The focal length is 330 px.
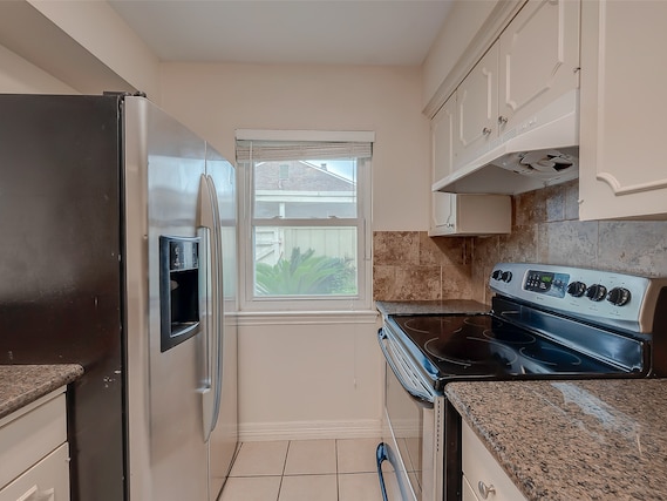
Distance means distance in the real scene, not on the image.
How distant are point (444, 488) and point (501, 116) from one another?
49.1 inches

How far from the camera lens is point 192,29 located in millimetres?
1795

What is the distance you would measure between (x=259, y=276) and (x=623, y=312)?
185cm

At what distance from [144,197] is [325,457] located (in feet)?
5.79

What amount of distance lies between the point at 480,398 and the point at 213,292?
1.10 meters

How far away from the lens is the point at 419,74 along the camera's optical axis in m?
2.16

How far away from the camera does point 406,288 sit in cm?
218

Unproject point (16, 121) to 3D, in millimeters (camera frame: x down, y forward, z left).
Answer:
(-391, 1017, 958)

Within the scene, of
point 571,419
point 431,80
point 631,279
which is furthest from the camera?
point 431,80

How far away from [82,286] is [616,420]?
1.43 m

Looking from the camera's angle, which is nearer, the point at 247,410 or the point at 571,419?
the point at 571,419

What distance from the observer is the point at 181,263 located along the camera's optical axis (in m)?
1.19

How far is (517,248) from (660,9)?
1222 mm

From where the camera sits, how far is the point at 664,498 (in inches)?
19.2

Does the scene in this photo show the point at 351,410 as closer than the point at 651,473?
No

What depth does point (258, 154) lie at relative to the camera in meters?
2.16

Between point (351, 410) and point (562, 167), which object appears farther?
point (351, 410)

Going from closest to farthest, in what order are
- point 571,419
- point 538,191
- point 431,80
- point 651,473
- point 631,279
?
point 651,473, point 571,419, point 631,279, point 538,191, point 431,80

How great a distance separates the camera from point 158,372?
1092 mm

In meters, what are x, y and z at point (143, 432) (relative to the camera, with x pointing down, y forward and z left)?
(0.57, 1.05, 0.60)

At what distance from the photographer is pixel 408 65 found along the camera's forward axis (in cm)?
213

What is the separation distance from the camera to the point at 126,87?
5.85 feet

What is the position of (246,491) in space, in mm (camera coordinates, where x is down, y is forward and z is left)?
(1240, 1726, 447)
